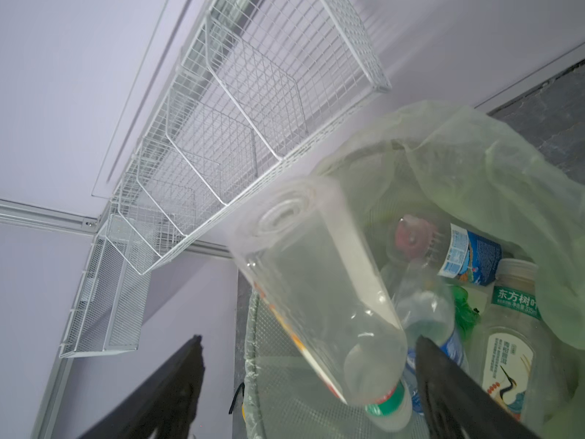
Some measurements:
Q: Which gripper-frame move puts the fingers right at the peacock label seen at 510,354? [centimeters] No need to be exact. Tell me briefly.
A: 17 centimeters right, 10 centimeters down and 7 centimeters forward.
